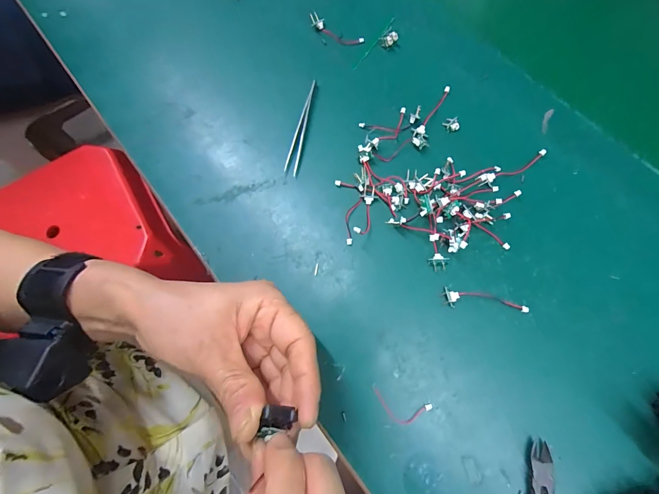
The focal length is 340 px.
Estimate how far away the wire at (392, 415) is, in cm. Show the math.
Edges: (372, 388), (433, 407)
True size ≈ 4.5 cm
Size in pixels = √((433 - 372)² + (407 - 388)²) = 64 px
Depth = focal length × true size / size in pixels = 340 × 4.5 / 64 = 23.9 cm
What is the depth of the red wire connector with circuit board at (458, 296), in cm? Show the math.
Edges: (443, 296), (527, 306)
True size ≈ 6.5 cm
Size in pixels = √((527 - 443)² + (306 - 296)²) = 85 px
Depth = focal length × true size / size in pixels = 340 × 6.5 / 85 = 26.0 cm
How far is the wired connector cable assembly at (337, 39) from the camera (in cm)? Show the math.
Edges: (309, 15), (363, 44)
True size ≈ 6.4 cm
Size in pixels = √((363 - 309)² + (44 - 15)²) = 61 px
Depth = focal length × true size / size in pixels = 340 × 6.4 / 61 = 35.7 cm
